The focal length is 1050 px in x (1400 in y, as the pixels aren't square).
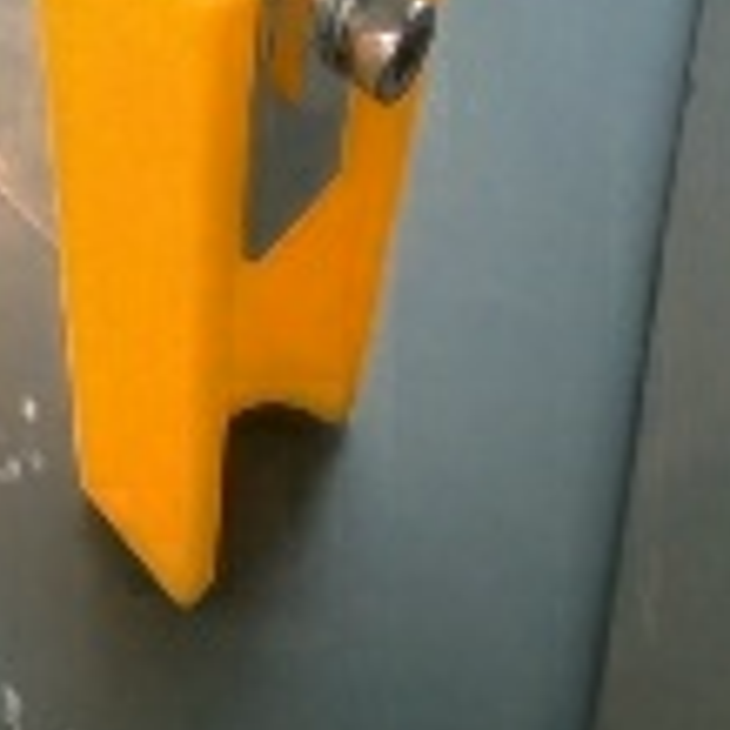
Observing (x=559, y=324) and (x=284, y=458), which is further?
(x=559, y=324)

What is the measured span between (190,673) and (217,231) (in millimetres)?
73

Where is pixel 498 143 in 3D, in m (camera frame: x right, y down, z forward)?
(0.029, -0.037, 0.241)

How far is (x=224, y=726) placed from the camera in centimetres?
17.6

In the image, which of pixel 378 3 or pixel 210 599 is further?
pixel 210 599

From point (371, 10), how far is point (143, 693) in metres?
0.101

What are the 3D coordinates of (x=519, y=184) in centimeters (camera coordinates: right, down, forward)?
(3.2, -3.0, 23.8)

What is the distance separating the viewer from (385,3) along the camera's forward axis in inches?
4.43

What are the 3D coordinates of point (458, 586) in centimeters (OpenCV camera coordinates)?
(1.6, 3.0, 19.6)

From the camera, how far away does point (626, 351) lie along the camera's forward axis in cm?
22.5

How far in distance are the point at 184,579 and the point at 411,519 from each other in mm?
46

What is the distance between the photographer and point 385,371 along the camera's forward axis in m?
0.211

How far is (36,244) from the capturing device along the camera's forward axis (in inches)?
8.11

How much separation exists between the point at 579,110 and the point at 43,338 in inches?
5.06

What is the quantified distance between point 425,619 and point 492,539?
0.73 inches

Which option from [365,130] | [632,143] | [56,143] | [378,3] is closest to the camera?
[378,3]

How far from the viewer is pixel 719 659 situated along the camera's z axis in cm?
17.3

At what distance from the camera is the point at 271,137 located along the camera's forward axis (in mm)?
129

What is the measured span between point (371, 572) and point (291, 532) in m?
0.015

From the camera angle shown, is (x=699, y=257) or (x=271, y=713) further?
(x=699, y=257)

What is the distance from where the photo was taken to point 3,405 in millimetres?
190

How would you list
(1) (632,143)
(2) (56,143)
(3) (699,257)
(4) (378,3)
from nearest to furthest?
(4) (378,3) < (2) (56,143) < (3) (699,257) < (1) (632,143)

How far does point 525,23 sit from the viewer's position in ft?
0.849
